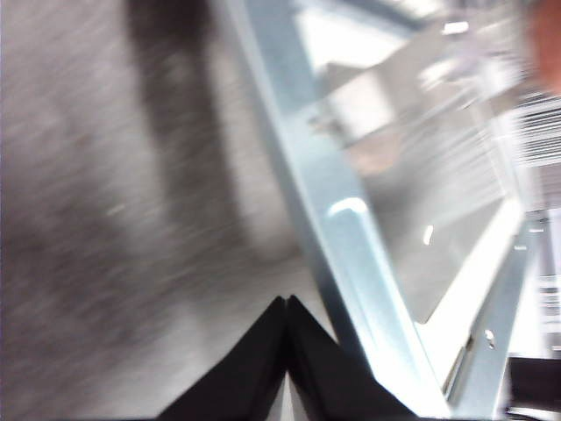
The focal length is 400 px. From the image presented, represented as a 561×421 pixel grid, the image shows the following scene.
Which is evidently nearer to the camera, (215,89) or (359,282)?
(359,282)

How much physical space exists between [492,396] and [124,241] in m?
0.199

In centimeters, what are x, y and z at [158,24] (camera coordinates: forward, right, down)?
(13.8, -4.4, -6.4)

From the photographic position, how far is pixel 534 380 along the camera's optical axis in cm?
48.8

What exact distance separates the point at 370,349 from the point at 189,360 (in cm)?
6.1

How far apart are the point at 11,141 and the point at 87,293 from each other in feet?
0.144

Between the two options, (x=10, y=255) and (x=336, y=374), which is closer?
(x=336, y=374)

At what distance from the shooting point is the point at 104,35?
12.2cm

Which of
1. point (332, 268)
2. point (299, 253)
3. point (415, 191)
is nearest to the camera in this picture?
point (332, 268)

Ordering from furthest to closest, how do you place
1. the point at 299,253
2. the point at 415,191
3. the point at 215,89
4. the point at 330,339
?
the point at 415,191 > the point at 299,253 > the point at 215,89 > the point at 330,339

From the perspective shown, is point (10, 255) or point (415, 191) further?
point (415, 191)

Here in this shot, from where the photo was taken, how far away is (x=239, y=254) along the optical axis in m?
0.160

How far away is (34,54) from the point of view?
0.348 feet

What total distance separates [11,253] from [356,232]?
0.321 ft

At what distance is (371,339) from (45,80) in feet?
0.392

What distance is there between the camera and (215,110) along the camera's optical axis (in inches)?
6.15

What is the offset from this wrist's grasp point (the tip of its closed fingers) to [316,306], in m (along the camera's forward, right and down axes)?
(0.078, 0.014, 0.019)

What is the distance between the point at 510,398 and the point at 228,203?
512 millimetres

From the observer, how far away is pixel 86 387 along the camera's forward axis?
109 millimetres

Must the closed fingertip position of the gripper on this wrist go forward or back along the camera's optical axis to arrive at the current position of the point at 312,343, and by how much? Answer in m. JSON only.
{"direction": "back", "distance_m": 0.034}

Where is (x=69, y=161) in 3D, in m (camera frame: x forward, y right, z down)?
(0.111, -0.060, -0.014)

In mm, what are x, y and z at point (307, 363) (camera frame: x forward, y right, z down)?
(82, 4, 31)

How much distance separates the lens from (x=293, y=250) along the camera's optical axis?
0.622 feet

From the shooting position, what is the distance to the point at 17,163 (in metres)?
0.101

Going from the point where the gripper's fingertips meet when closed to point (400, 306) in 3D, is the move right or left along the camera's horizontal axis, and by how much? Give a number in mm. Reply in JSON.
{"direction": "right", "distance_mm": 40}

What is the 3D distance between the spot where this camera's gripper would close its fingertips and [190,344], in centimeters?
4.0

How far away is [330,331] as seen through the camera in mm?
199
